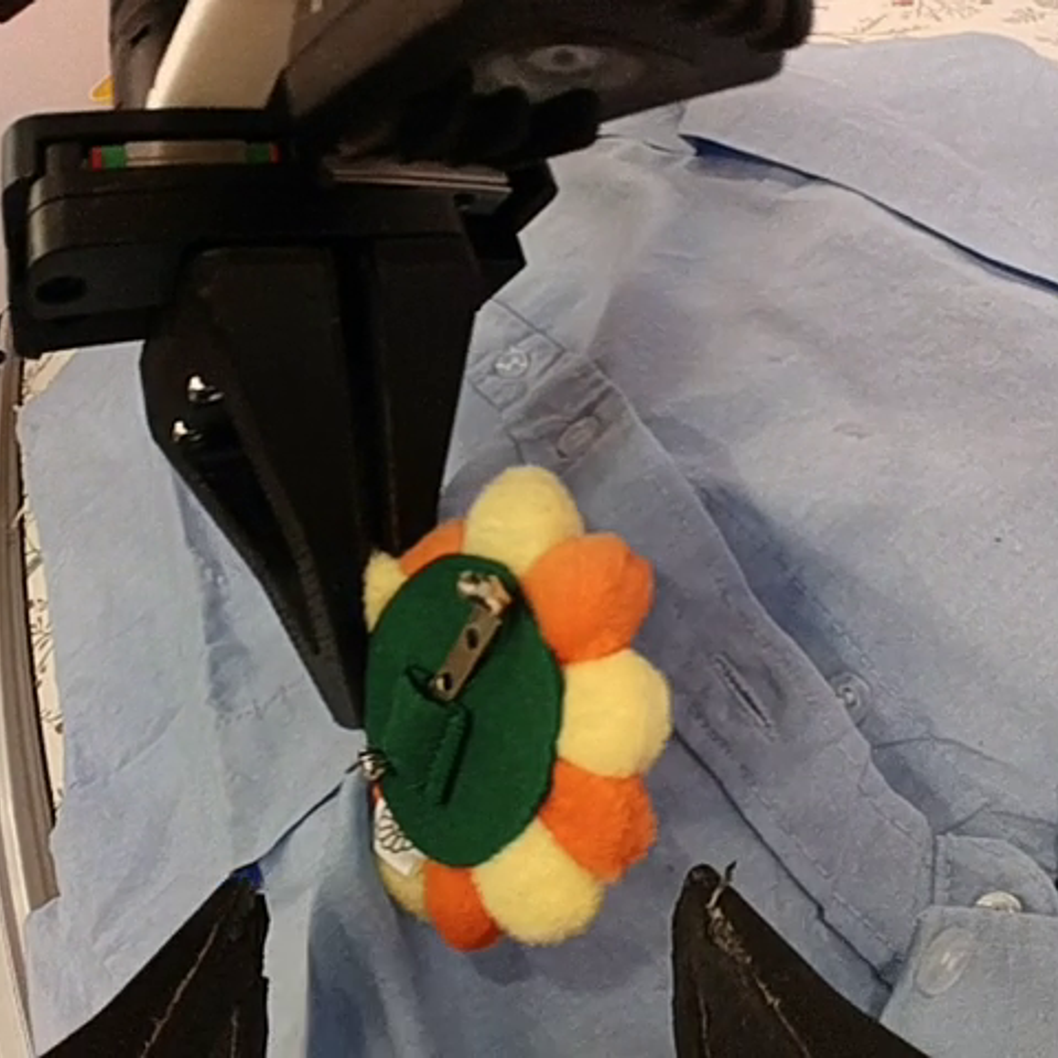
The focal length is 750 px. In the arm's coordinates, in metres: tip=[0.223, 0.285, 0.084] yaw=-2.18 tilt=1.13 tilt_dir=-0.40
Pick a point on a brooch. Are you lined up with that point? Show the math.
Brooch: pixel (510, 739)
Where the gripper would land if lowered straight down: (467, 910)
Error right in the image ≈ 0.013 m
Error up in the image ≈ 0.018 m
Image right, in the arm's axes = (cos(yaw), sin(yaw)) = (cos(-2.18), sin(-2.18)) = (-0.572, -0.820)
Image up, in the arm's axes = (-sin(yaw), cos(yaw)) = (0.820, -0.572)
Move = error right × image right + error up × image up = 0.013 × (-0.572, -0.820) + 0.018 × (0.820, -0.572) = (0.007, -0.021) m
New position = tip + move = (0.223, 0.285) + (0.007, -0.021) = (0.230, 0.264) m
Distance to move = √(0.007² + (-0.021)²) = 0.022 m
Lined up (within 0.02 m)? 0.022 ≥ 0.02, so no
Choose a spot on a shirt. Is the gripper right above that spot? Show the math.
Shirt: pixel (851, 441)
Where the gripper would land if lowered straight down: (467, 910)
Error right in the image ≈ 0.085 m
Error up in the image ≈ 0.109 m
Image right, in the arm's axes = (cos(yaw), sin(yaw)) = (cos(-2.18), sin(-2.18)) = (-0.572, -0.820)
Image up, in the arm's axes = (-sin(yaw), cos(yaw)) = (0.820, -0.572)
Move = error right × image right + error up × image up = 0.085 × (-0.572, -0.820) + 0.109 × (0.820, -0.572) = (0.041, -0.132) m
New position = tip + move = (0.223, 0.285) + (0.041, -0.132) = (0.264, 0.153) m
Distance to move = √(0.041² + (-0.132)²) = 0.138 m
Lined up (within 0.02 m)? 0.138 ≥ 0.02, so no
